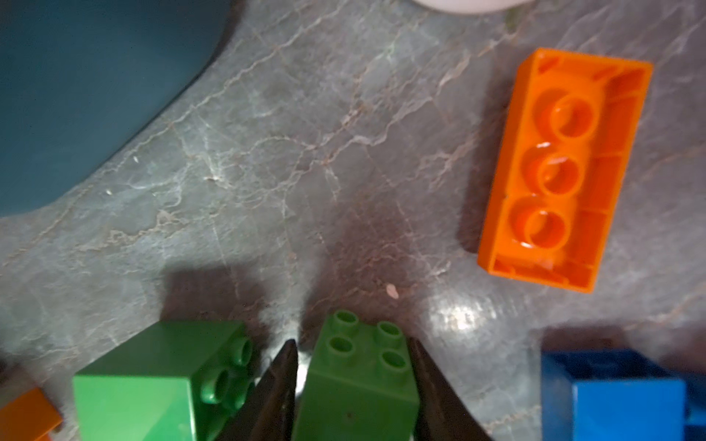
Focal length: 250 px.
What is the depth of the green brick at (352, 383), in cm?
6.9
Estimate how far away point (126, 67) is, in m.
0.07
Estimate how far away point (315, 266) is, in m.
0.10
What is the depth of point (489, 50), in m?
0.09
